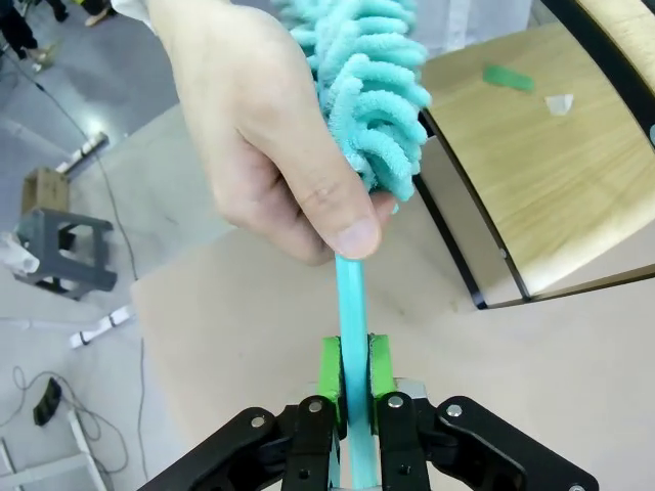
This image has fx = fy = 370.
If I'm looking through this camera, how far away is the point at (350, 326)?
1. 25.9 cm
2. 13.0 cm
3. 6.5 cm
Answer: 2
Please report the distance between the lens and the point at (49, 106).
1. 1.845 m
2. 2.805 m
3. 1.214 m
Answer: 1
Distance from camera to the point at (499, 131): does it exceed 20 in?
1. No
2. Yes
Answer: 1
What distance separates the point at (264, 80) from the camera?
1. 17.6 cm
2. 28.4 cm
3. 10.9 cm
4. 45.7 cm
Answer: 3
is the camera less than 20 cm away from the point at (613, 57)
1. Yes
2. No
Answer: 1
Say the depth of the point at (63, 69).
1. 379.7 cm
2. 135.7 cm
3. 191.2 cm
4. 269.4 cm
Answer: 3
